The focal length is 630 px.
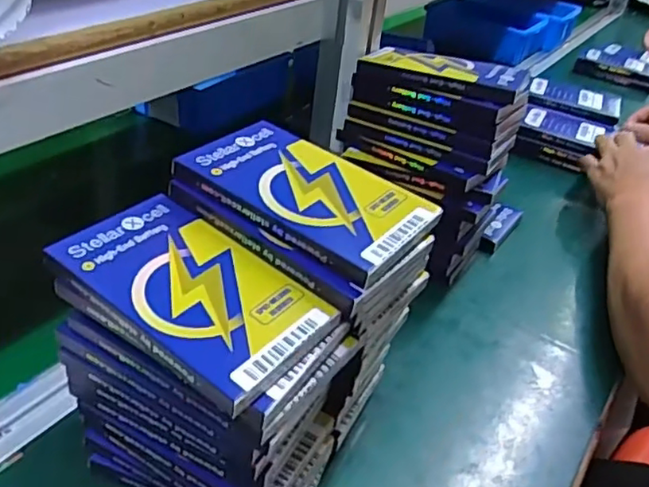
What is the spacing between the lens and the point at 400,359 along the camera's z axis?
495mm

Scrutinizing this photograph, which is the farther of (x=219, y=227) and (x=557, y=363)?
(x=557, y=363)

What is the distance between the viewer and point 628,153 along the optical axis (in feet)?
2.178

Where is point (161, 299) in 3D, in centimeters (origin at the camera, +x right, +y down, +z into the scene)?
(-7.9, 2.7, 30.2)

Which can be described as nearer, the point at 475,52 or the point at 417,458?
the point at 417,458

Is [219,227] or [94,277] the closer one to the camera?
[94,277]

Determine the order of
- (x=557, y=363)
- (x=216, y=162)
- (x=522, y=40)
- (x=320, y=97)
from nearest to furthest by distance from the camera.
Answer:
(x=216, y=162), (x=557, y=363), (x=320, y=97), (x=522, y=40)

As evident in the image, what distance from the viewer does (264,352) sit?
287mm

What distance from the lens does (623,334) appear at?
18.95 inches

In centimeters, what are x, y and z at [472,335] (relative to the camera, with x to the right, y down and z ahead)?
(12.5, 7.8, 53.1)

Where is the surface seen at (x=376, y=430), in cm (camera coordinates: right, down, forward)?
(3.6, 13.0, 43.9)

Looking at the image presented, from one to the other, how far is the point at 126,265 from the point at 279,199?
86 millimetres

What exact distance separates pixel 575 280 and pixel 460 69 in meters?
0.233

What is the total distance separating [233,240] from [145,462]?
0.465ft

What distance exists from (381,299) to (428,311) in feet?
0.705

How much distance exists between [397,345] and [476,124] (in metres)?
0.188

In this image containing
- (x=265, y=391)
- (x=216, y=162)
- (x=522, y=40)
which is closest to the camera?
(x=265, y=391)

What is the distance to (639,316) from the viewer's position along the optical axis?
46.8cm

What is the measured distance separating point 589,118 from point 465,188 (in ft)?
1.344

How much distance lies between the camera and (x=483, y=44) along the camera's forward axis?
1.119 meters

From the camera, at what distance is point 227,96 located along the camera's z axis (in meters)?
0.795

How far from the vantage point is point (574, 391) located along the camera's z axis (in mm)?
487

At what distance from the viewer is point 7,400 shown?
430 mm
